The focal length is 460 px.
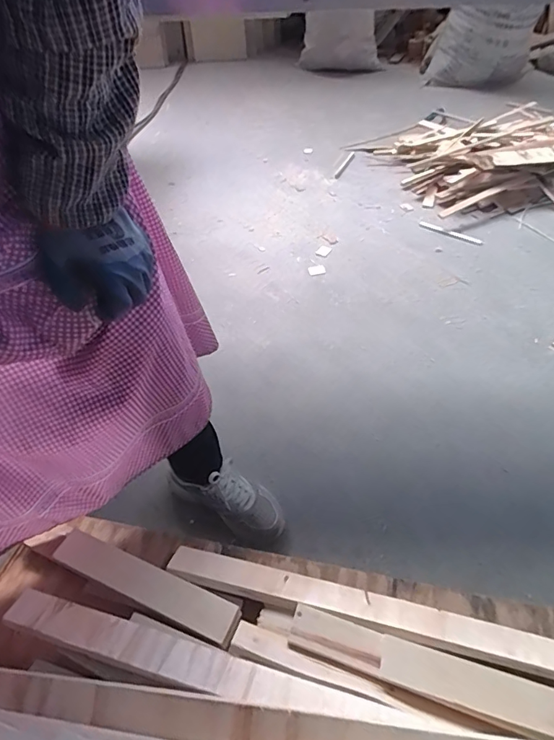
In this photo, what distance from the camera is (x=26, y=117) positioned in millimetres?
388

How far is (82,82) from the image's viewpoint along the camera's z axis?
368mm

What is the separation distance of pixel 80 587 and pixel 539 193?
1.921m

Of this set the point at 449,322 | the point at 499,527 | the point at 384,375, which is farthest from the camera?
the point at 449,322

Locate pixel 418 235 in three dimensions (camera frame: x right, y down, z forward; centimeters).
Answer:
(49.0, -46.7, 158.6)

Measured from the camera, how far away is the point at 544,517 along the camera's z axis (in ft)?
2.997

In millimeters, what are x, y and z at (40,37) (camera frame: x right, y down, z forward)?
(-166, -233, 321)

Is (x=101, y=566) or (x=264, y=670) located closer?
(x=264, y=670)

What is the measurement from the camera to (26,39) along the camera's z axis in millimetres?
328

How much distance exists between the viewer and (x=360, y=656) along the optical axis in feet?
1.915

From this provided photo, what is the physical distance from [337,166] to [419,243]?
2.054 ft

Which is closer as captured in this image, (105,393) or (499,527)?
(105,393)

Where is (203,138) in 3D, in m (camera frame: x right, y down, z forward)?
(-0.317, -0.995, 1.971)

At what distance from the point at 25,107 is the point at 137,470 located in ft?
1.709

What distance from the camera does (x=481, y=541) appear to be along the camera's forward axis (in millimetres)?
872

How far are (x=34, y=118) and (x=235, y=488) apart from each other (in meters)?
0.658

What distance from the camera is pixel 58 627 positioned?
591 millimetres

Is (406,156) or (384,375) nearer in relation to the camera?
(384,375)

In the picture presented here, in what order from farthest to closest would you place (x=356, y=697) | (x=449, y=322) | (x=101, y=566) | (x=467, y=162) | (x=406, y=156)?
(x=406, y=156)
(x=467, y=162)
(x=449, y=322)
(x=101, y=566)
(x=356, y=697)

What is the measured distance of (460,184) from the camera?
1.679 metres

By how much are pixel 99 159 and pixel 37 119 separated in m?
0.055

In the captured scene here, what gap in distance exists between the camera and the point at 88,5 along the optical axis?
311mm

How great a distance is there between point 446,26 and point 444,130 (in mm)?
803
